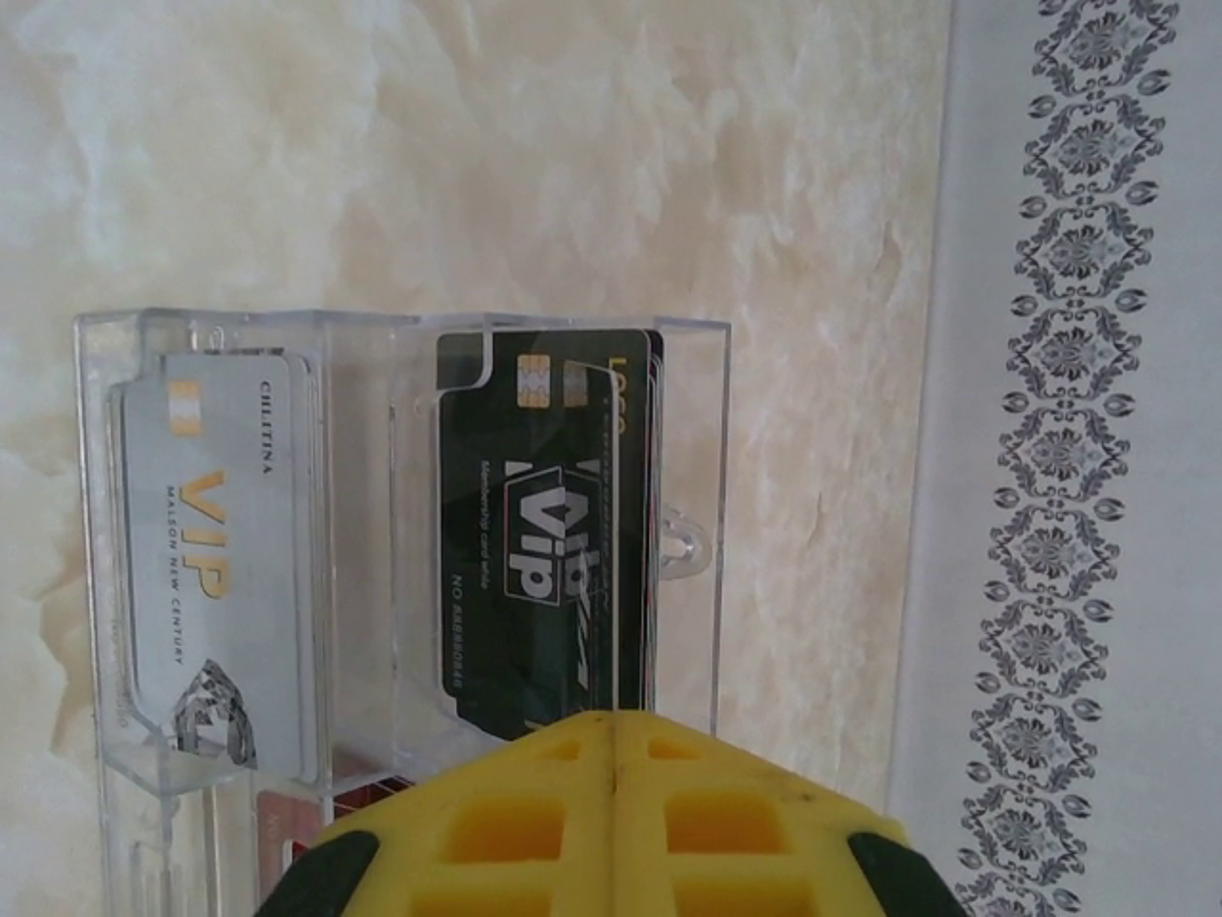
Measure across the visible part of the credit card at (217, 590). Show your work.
Physical size ≈ 8.4 cm
Edges: (214, 353), (220, 756)
Apparent size = √((220 - 214)² + (756 - 353)²) = 403 px
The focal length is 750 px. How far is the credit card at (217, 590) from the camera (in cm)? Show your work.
Depth = focal length × physical size / apparent size = 750 × 8.4 / 403 = 15.6 cm
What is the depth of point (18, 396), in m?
0.153
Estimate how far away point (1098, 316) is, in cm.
42.9
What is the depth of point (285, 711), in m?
0.150
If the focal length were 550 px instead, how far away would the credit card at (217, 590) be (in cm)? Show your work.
Depth = focal length × physical size / apparent size = 550 × 8.4 / 403 = 11.5 cm
